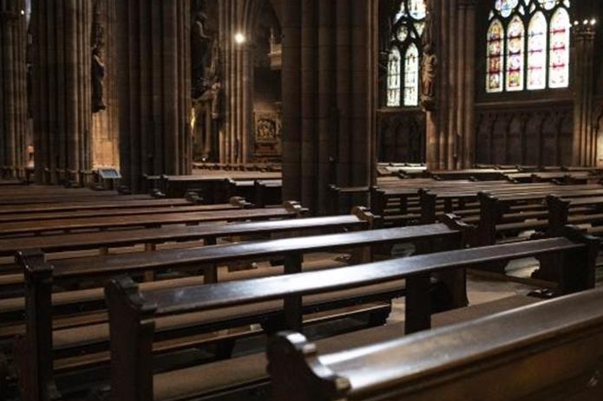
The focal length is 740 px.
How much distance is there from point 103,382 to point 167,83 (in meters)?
11.6

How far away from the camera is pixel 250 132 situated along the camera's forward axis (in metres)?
28.2

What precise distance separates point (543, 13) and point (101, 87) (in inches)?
719

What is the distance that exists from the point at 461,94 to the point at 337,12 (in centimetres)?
1357

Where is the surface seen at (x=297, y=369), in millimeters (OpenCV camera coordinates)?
(-12, 452, 1968)

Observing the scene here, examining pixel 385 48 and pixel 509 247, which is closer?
pixel 509 247

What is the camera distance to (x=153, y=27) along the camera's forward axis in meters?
15.1

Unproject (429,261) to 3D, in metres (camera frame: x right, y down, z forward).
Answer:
(0.64, 0.31, 3.75)

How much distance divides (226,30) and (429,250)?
25.1m

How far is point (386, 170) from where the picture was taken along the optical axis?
77.5 feet

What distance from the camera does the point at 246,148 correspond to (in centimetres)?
2803

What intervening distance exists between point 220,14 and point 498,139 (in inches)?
503

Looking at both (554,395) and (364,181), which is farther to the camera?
(364,181)

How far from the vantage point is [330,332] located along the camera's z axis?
5213mm

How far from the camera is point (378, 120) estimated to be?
35466mm

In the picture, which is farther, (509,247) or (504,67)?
(504,67)

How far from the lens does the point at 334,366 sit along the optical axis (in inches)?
78.9

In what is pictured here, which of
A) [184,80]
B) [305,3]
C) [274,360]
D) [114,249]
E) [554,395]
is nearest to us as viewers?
[274,360]

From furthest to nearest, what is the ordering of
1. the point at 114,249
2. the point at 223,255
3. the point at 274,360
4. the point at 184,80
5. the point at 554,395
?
1. the point at 184,80
2. the point at 114,249
3. the point at 223,255
4. the point at 554,395
5. the point at 274,360

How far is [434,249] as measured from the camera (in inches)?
231

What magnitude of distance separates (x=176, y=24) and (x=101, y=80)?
7.03 metres

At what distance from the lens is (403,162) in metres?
35.4

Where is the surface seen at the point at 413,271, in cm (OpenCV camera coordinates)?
(53, 34, 353)
